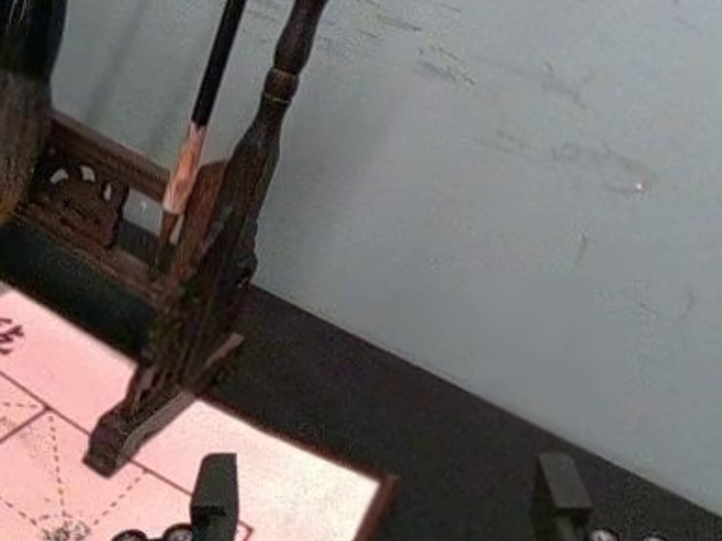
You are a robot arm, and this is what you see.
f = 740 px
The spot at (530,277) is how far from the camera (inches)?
approx. 15.9 inches
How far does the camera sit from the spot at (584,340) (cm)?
approx. 40.8 centimetres
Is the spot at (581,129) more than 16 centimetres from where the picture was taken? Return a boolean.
true
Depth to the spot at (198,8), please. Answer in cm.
approx. 40.4 centimetres
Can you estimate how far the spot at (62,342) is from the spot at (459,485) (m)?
approx. 0.202 metres
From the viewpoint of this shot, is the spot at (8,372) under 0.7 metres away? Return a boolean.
true
